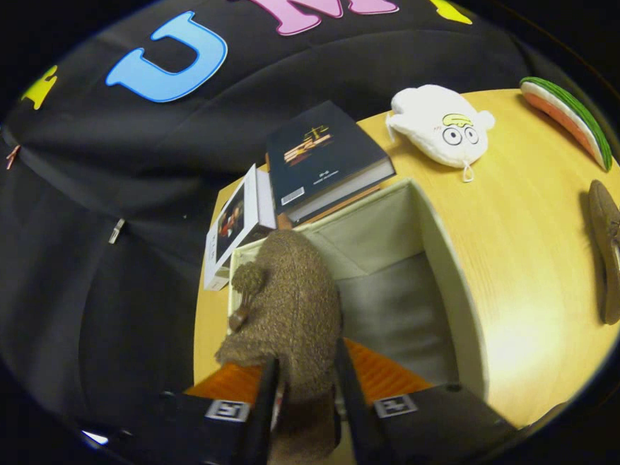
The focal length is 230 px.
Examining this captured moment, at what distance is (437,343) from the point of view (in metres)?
0.216

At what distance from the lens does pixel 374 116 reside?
523 millimetres

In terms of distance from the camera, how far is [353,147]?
302mm

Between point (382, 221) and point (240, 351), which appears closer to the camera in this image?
point (240, 351)

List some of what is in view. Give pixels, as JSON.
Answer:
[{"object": "table", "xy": [527, 268]}, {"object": "storage box", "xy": [456, 283]}]

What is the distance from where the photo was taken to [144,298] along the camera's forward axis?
71.0 cm

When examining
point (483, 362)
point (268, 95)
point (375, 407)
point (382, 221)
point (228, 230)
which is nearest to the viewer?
point (375, 407)

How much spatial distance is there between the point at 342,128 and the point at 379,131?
0.640ft

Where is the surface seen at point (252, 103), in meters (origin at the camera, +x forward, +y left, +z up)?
(0.536, 0.157, 0.414)

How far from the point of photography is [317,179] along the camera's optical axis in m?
0.303

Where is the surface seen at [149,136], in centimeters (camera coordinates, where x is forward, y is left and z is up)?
(53.9, 49.7, 35.9)

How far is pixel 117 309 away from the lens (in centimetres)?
58.8

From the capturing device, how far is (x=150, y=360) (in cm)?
58.6

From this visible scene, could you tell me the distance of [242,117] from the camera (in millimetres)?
571

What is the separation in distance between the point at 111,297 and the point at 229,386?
885 millimetres

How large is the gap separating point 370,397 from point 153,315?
3.125 feet

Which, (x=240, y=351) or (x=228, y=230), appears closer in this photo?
(x=240, y=351)

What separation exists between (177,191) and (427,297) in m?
0.865
